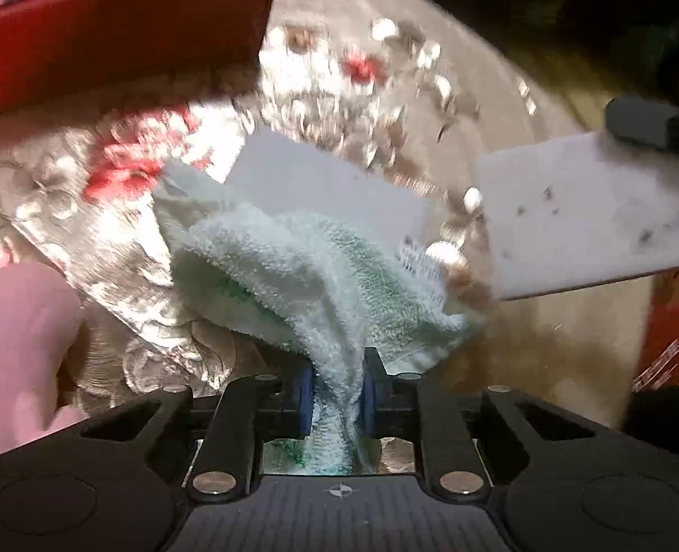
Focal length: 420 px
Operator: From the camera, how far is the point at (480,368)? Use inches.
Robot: 8.0 inches.
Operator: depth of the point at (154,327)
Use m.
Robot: 0.167 metres.
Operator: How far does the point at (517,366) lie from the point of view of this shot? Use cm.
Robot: 21.0 centimetres.
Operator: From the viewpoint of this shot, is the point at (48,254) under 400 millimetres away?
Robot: Yes.
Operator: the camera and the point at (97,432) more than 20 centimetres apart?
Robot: No.
